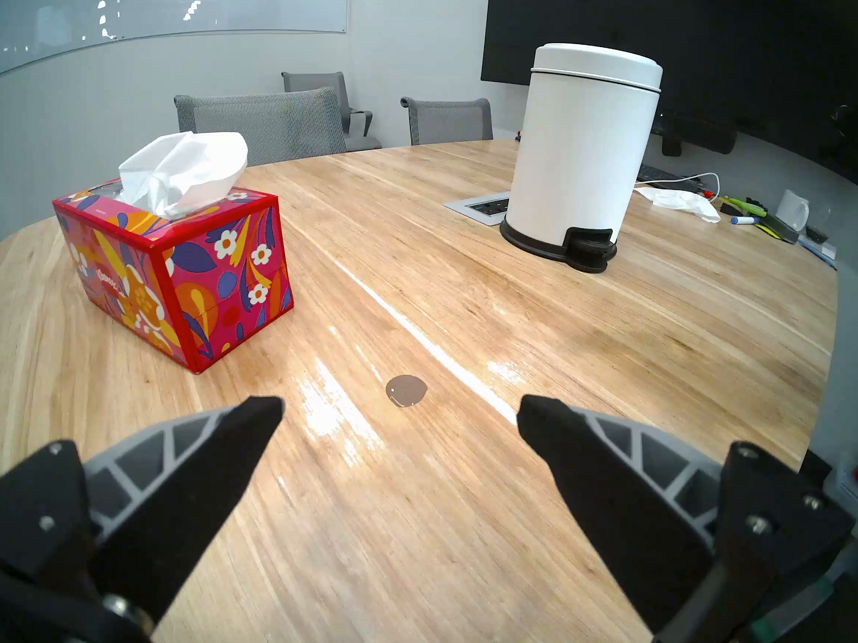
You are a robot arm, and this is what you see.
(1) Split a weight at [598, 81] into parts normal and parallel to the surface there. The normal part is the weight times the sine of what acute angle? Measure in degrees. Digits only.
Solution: 1
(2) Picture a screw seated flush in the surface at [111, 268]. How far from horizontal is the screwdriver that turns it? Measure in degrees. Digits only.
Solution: 3
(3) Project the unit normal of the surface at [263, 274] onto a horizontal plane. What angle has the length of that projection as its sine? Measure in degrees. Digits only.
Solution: 89
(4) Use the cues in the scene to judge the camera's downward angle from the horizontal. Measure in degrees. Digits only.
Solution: 37
